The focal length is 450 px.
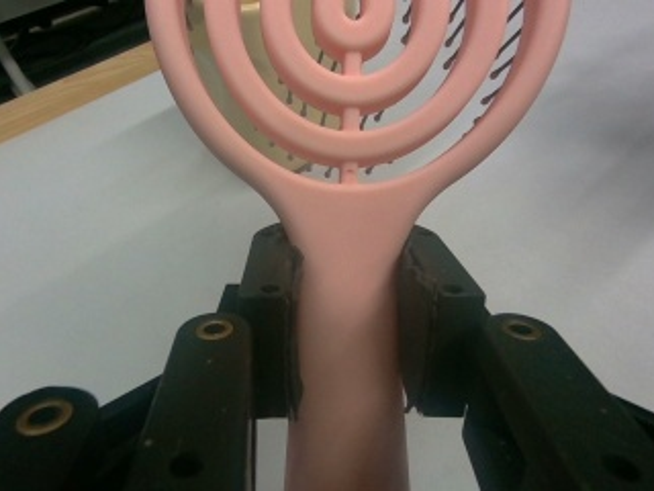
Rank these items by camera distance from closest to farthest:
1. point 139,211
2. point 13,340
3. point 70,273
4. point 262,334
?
point 262,334
point 13,340
point 70,273
point 139,211

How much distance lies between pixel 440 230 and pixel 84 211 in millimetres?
220

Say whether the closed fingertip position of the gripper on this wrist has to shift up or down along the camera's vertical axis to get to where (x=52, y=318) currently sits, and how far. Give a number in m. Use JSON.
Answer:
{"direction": "down", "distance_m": 0.031}

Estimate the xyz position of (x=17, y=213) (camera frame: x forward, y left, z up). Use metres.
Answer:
(0.274, 0.201, 0.021)

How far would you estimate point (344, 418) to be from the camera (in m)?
0.083

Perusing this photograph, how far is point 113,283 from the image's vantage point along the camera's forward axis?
24.0 cm

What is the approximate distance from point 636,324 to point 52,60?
1.946 meters

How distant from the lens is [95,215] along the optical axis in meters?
0.271

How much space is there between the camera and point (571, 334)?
217 millimetres

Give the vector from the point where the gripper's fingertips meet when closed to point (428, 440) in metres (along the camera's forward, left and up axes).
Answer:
(0.074, -0.039, -0.074)

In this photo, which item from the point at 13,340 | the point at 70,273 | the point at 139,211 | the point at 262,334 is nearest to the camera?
the point at 262,334

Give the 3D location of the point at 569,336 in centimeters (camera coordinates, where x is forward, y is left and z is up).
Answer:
(21.6, -11.4, -4.3)

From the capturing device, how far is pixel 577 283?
0.768 ft

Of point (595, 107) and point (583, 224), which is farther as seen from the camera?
point (595, 107)

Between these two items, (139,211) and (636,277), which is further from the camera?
(139,211)

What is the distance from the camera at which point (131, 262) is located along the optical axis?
248 millimetres

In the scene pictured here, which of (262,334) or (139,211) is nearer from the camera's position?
(262,334)

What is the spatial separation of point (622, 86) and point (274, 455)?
1.152 ft

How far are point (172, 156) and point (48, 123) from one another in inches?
4.76

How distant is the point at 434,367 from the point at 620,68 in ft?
1.254

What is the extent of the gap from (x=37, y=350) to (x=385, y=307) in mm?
207

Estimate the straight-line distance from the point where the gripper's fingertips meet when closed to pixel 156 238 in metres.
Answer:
0.179

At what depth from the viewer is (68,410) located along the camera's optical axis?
56 millimetres

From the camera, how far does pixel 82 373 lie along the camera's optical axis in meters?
0.207

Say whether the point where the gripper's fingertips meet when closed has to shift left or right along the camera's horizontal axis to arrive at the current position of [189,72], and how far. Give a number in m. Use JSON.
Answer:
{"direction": "left", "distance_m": 0.026}

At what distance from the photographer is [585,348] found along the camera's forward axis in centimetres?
21.2

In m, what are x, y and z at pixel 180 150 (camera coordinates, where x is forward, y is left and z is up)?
(0.308, 0.104, 0.067)
